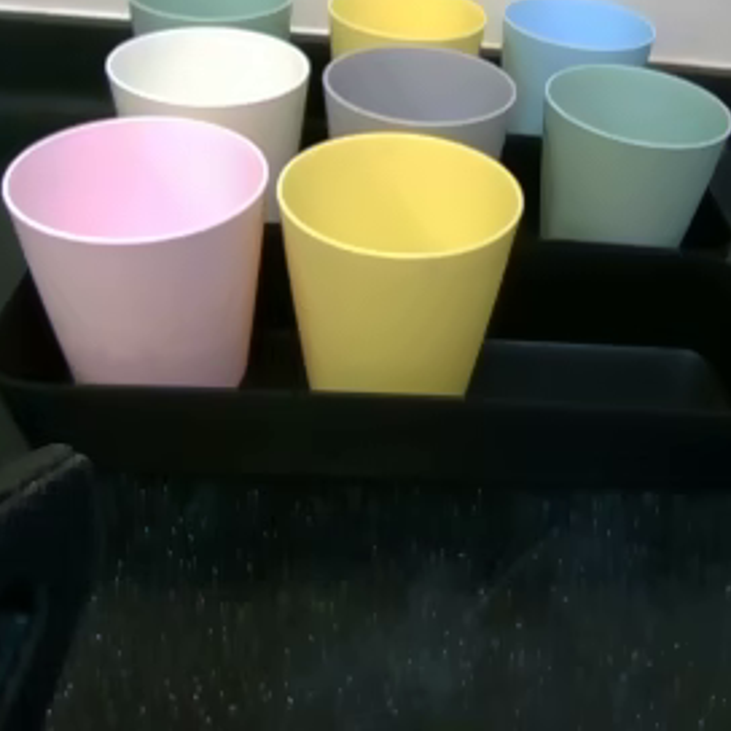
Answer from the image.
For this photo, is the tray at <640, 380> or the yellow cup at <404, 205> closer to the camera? yellow cup
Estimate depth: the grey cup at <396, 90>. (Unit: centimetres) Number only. 36.8
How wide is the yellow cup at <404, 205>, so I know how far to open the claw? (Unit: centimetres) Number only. 6.2
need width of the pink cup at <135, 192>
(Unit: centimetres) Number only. 6.6
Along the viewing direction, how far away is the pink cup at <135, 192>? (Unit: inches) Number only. 11.4
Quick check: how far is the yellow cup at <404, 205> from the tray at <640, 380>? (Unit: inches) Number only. 4.7
